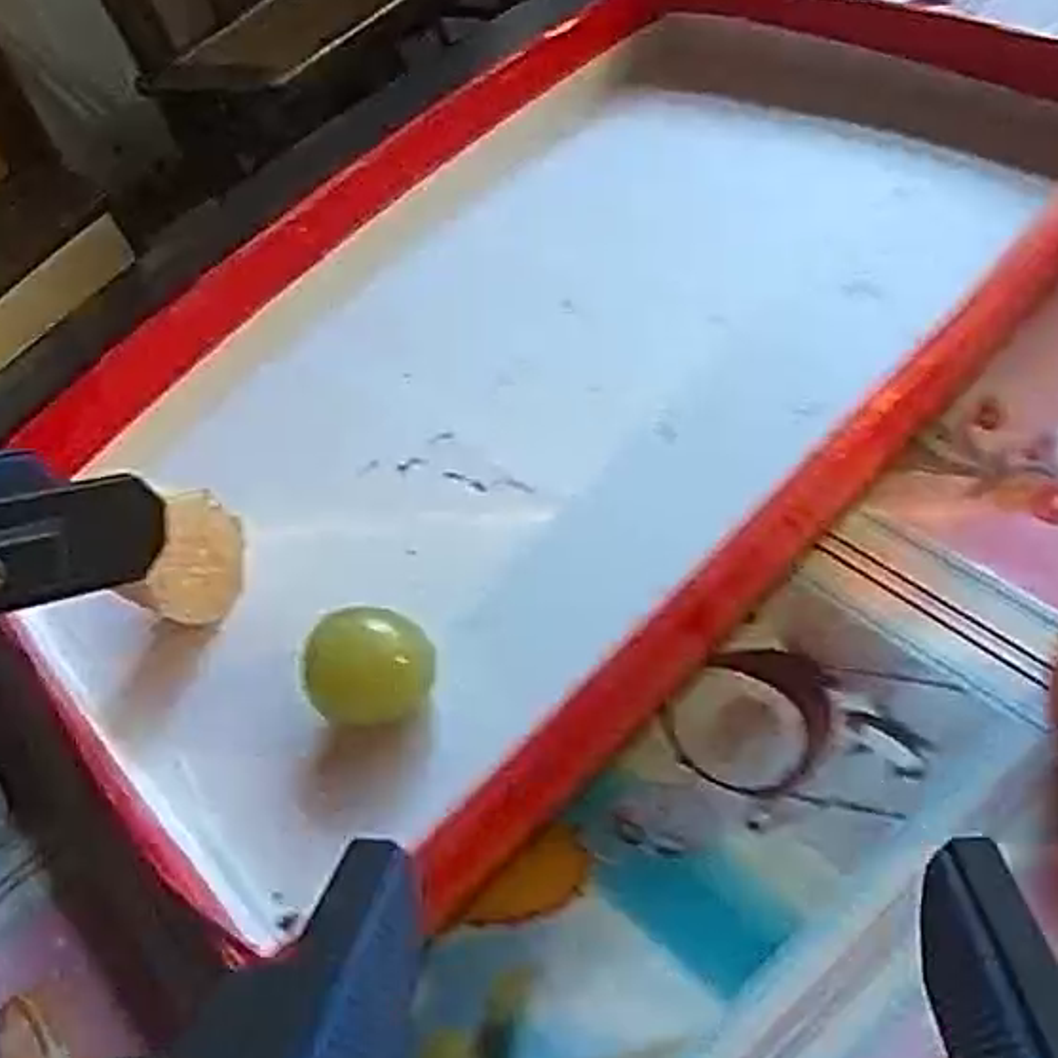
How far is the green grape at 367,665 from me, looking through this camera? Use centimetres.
21.2 cm

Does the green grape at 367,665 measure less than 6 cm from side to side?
Yes

